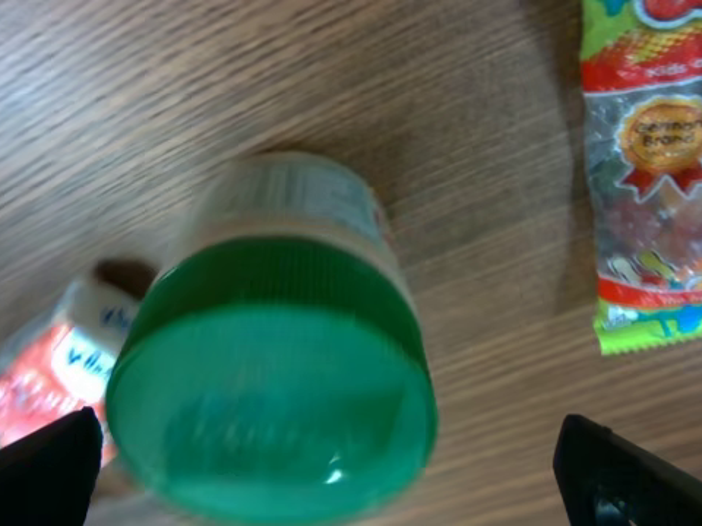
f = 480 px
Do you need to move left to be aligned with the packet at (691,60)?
No
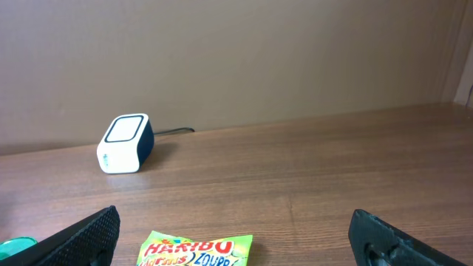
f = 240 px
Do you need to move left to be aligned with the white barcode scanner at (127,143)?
Yes
